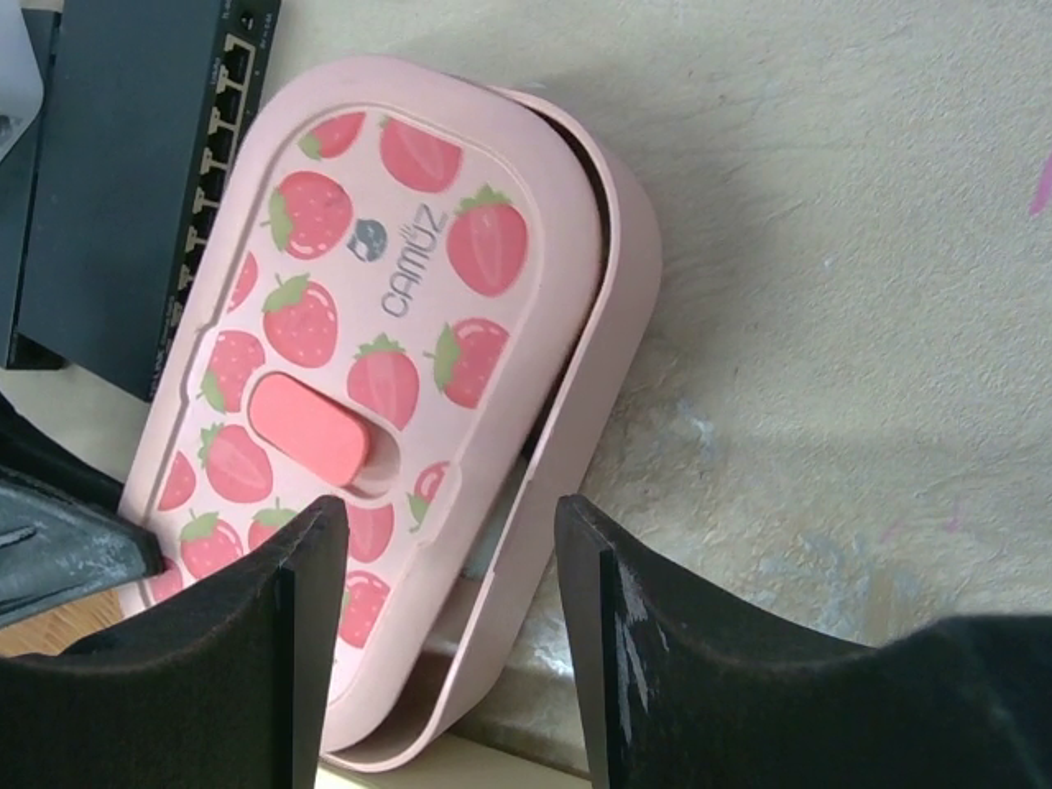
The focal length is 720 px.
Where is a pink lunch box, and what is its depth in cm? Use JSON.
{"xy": [419, 308], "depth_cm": 16.9}
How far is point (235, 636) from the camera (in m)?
0.077
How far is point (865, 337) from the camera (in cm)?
16.8
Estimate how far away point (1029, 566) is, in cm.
15.4
